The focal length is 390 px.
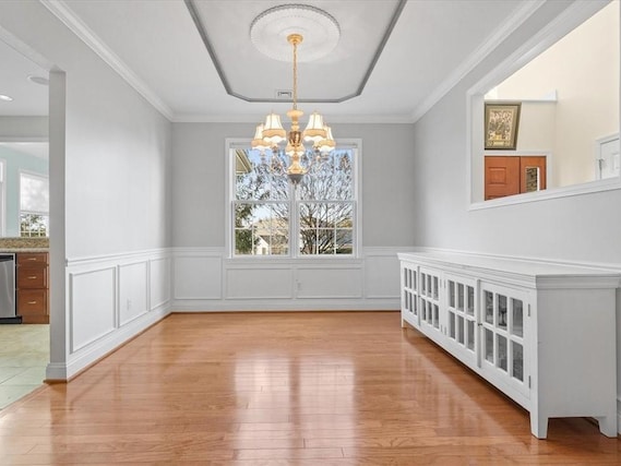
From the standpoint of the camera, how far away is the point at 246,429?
6.96 feet

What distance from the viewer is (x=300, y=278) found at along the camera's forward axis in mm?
5440

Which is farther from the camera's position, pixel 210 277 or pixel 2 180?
pixel 2 180

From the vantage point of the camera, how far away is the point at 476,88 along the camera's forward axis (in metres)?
3.63

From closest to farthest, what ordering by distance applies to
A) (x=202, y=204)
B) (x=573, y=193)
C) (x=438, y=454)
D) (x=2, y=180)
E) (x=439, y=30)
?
1. (x=438, y=454)
2. (x=573, y=193)
3. (x=439, y=30)
4. (x=202, y=204)
5. (x=2, y=180)

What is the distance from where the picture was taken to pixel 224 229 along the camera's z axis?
5.37 meters

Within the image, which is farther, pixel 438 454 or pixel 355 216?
pixel 355 216

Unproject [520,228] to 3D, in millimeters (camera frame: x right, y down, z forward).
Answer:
(1579, -33, 3012)

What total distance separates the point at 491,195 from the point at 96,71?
13.6 feet

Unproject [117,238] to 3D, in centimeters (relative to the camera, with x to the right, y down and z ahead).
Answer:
(-185, 5, 365)

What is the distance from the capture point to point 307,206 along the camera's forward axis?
5.53 meters

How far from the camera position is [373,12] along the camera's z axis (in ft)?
9.56

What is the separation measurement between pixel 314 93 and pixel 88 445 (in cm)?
394

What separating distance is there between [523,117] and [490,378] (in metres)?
3.63

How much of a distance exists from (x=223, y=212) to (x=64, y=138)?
2679 millimetres

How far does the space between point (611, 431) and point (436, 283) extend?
1.57m

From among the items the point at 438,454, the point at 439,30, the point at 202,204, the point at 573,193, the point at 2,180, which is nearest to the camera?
the point at 438,454

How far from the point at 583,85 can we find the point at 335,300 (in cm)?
399

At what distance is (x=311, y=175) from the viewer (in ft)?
18.2

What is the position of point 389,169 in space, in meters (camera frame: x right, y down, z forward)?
(1.10, -0.89, 5.53)

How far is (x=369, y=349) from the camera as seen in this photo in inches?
143

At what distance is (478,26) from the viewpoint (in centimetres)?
314
